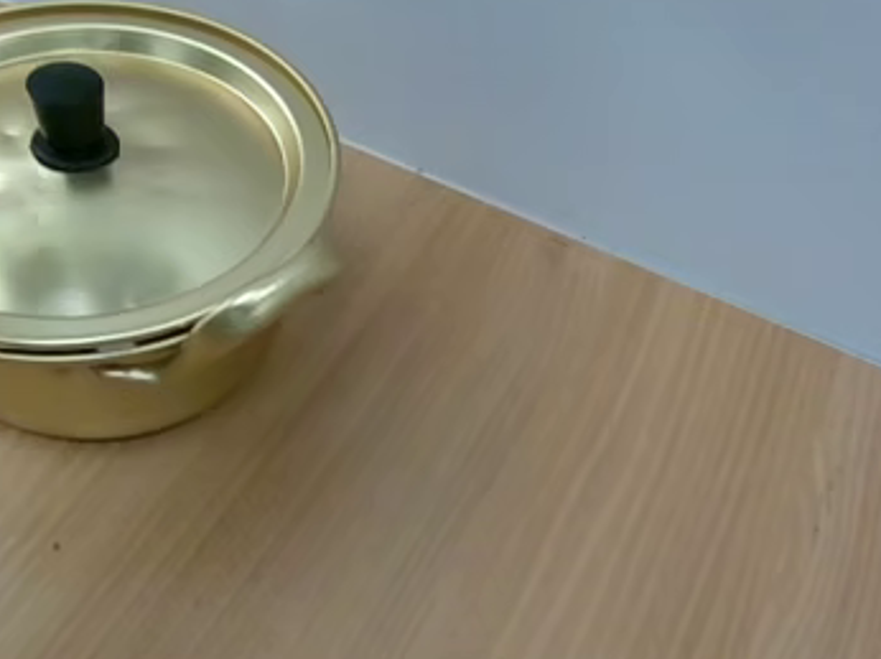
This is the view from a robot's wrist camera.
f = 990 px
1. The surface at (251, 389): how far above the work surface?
Roughly 0 millimetres
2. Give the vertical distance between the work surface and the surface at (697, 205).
Roughly 41 millimetres
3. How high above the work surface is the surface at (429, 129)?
Roughly 26 millimetres
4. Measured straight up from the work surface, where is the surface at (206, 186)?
Roughly 74 millimetres
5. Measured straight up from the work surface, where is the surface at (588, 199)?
Roughly 23 millimetres
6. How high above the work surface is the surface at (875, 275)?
Roughly 41 millimetres
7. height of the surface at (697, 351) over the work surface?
Roughly 0 millimetres
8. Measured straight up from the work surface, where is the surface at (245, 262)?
Roughly 78 millimetres
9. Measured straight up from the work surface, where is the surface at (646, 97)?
Roughly 79 millimetres
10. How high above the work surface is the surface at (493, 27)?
Roughly 83 millimetres
